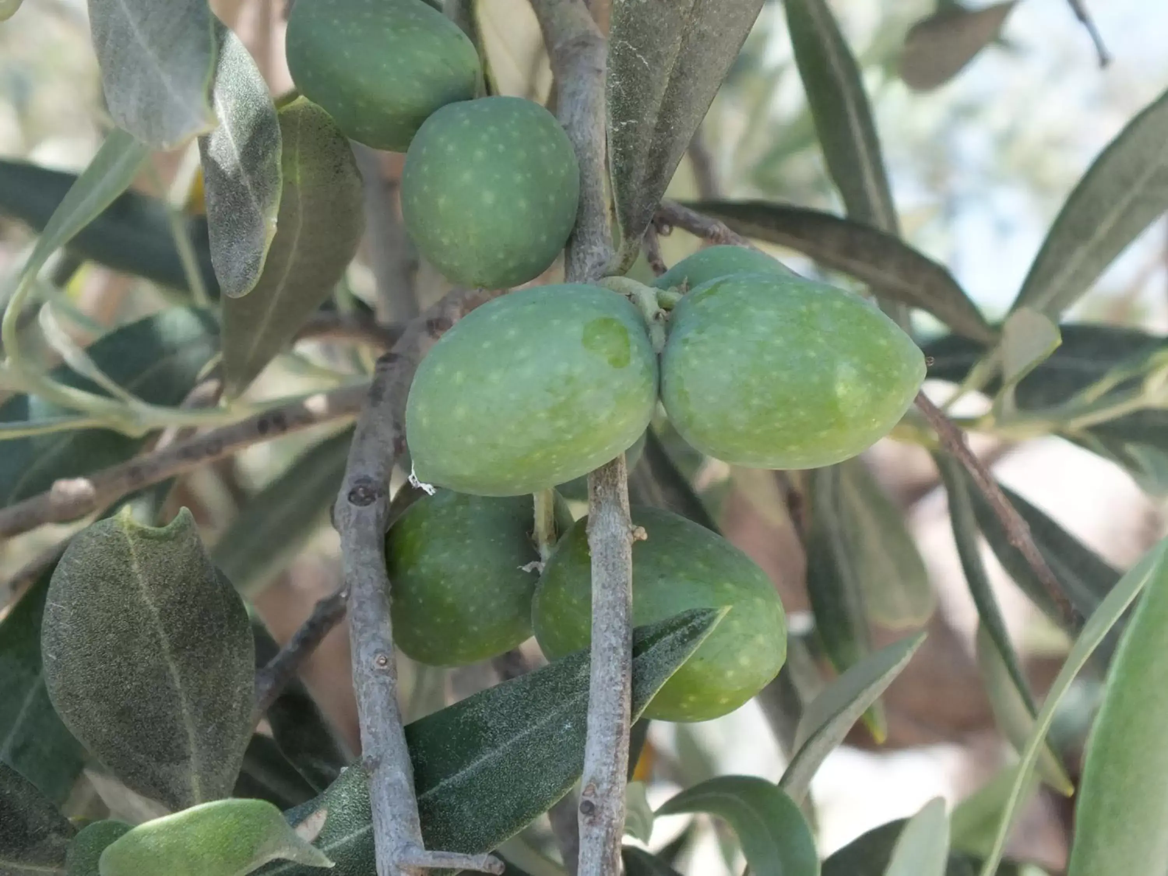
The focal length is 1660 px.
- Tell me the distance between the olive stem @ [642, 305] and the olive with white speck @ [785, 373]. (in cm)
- approximately 1.5 centimetres
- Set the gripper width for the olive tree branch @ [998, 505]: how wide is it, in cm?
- approximately 0.2 centimetres
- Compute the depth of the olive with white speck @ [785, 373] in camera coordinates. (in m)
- approximately 0.140 metres
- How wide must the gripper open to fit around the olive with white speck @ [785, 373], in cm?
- approximately 1.6 centimetres
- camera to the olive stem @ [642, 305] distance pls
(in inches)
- approximately 5.8 inches
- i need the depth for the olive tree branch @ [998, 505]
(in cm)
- approximately 17.9 centimetres
